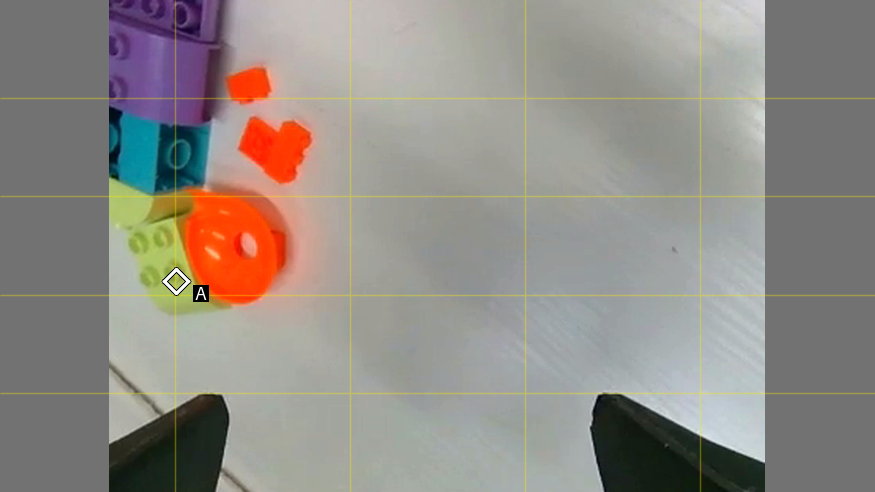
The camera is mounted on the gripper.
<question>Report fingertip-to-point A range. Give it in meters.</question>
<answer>0.172 m</answer>
